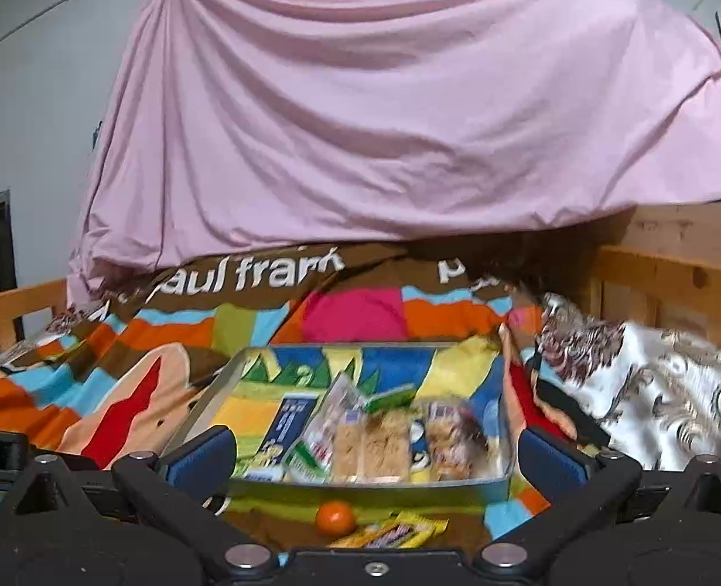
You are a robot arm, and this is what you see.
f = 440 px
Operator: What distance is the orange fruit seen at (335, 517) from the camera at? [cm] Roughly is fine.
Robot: 32
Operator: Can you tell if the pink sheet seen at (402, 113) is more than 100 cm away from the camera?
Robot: No
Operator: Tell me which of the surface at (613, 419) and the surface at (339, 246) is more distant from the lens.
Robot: surface at (339, 246)
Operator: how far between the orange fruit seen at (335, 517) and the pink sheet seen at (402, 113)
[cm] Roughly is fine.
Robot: 64
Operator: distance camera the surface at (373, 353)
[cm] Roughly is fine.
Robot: 57
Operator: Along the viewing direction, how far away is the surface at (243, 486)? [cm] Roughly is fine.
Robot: 37
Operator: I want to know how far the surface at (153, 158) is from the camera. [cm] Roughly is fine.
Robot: 98
